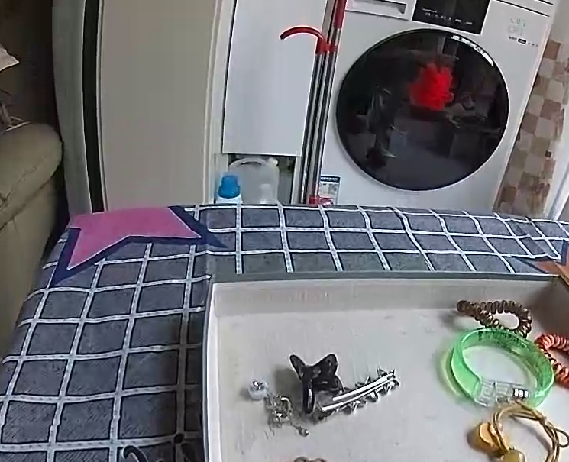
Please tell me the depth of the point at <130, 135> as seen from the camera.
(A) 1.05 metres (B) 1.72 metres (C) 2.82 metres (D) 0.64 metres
(A)
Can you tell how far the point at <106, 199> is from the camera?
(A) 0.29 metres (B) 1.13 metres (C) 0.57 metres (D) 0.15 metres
(B)
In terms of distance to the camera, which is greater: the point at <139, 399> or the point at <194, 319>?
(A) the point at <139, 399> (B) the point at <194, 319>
(B)
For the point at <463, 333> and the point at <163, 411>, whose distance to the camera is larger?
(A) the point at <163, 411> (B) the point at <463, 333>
(B)
